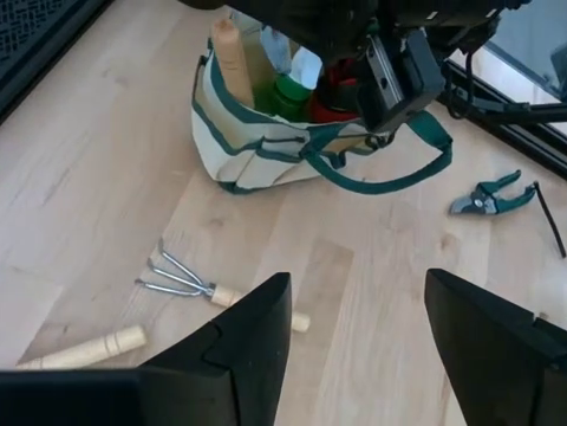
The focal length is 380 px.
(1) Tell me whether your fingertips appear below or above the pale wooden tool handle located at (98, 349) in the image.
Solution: Above
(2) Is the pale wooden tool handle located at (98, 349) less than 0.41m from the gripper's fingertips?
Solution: Yes
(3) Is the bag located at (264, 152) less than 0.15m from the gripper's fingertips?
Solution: No
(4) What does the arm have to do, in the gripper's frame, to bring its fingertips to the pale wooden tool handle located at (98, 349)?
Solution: Left: 0.184m, down: 0.142m, forward: 0.145m
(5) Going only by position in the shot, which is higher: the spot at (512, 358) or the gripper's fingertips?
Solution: The gripper's fingertips
